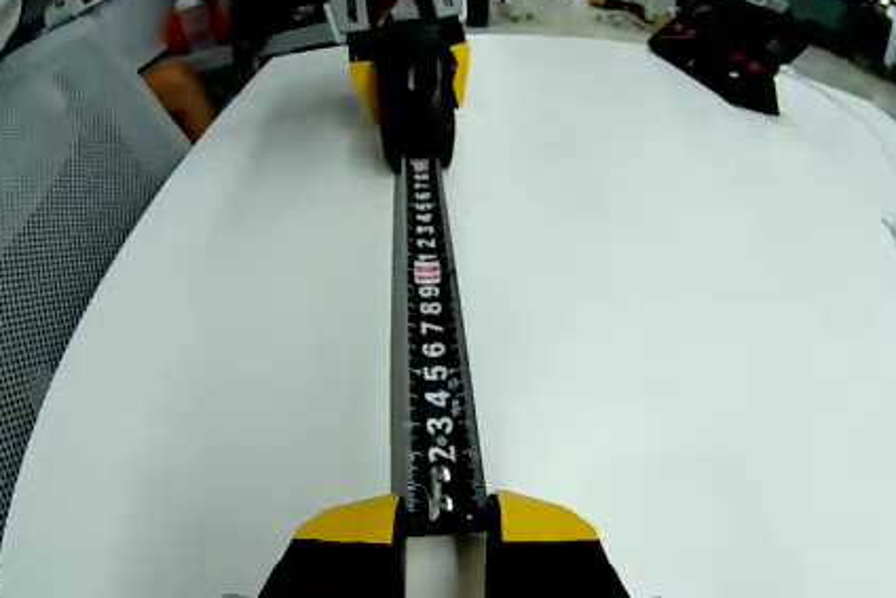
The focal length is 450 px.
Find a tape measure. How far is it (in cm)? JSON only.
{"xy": [438, 465], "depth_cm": 12.3}
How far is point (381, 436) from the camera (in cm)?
14.6
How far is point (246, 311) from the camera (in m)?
0.19
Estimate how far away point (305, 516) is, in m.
0.12
